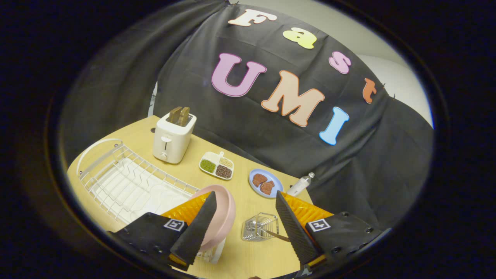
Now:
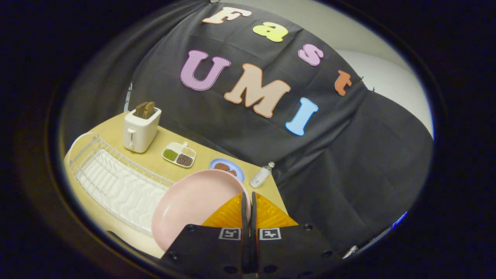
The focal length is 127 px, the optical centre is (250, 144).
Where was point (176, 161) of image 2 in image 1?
[215, 173]
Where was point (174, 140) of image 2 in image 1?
[210, 149]
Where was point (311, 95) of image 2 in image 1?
[342, 104]
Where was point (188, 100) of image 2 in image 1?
[222, 106]
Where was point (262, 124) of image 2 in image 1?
[297, 133]
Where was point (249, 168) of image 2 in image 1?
[285, 178]
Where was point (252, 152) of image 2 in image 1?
[286, 161]
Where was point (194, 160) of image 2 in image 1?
[233, 171]
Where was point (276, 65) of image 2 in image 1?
[310, 72]
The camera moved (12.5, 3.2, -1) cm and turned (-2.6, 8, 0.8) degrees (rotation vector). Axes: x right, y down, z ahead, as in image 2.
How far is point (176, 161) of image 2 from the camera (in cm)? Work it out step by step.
Match in image 1: (215, 173)
Lens distortion: too large to triangulate
Depth by eye ≈ 52.3 cm
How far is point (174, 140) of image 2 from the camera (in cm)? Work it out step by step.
Match in image 1: (210, 149)
Lens distortion: too large to triangulate
Depth by eye ≈ 65.9 cm
